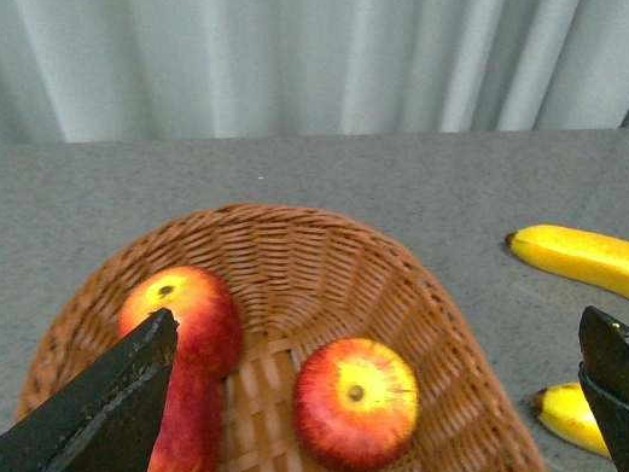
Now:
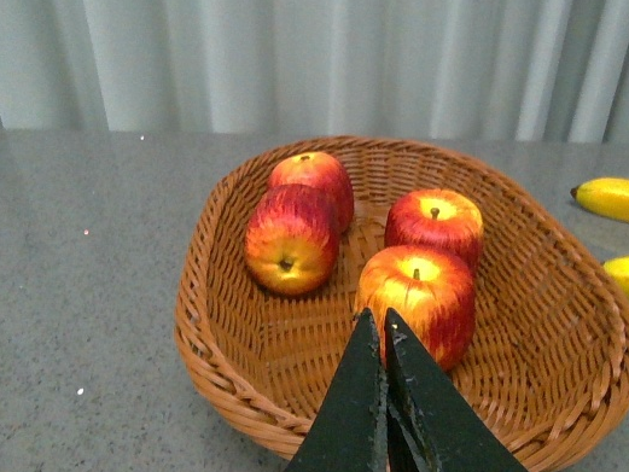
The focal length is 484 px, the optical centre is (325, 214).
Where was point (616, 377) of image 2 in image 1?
out of view
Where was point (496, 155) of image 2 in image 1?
[419, 163]
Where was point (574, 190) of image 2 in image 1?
[508, 238]
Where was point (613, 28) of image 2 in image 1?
[556, 7]
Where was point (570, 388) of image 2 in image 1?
out of view
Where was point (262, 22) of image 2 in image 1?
[111, 0]
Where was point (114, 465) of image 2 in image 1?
out of view
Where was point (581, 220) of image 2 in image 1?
[514, 278]
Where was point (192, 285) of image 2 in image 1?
out of view
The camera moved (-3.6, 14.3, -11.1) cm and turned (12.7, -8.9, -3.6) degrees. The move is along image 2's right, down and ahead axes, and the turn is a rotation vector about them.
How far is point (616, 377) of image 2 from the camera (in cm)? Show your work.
In image 1: out of view, so can't triangulate
Depth by eye ≈ 20.1 cm
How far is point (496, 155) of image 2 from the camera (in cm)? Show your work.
In image 1: (419, 163)
Lens distortion: small
Corrected for the turn = (419, 163) rotated by (-12.7, 8.9, 3.6) degrees = (500, 280)
Parallax in y = 280 − 155 = 125 px
Pixels from centre = 280 − 214 = 66 px
Depth = (focal length × move down − pixels from centre × move ahead) / parallax = (484 × 14.3 − 66 × (-11.1)) / 125 = (6921.2 − (-732.6)) / 125 = 7653.8 / 125 = 61.2 cm
